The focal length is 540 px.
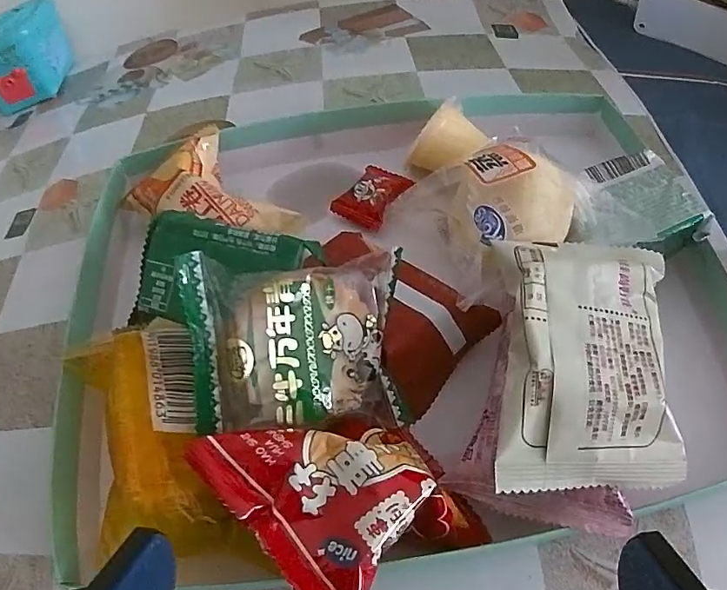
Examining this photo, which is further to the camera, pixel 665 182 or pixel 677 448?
pixel 665 182

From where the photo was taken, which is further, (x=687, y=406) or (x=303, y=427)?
(x=687, y=406)

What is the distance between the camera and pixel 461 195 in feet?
0.72

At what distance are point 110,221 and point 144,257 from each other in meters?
0.08

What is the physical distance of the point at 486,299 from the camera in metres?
0.21

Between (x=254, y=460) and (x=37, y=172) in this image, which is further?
(x=37, y=172)

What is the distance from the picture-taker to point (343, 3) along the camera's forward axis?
0.43m

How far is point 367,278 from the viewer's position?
0.602 ft

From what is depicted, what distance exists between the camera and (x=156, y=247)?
20.8 centimetres

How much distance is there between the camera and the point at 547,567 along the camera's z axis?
0.553ft

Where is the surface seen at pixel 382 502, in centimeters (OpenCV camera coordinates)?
(0.5, 5.7, 14.0)

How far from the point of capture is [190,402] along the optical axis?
0.17 meters

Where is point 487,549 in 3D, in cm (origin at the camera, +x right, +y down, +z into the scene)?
(4.0, 8.2, 15.7)

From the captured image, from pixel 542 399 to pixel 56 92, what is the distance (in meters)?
0.50

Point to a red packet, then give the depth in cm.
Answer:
(331, 503), 14.4 cm

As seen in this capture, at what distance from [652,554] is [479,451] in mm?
87

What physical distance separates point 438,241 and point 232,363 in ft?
0.42

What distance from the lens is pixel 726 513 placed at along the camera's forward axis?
0.17 metres
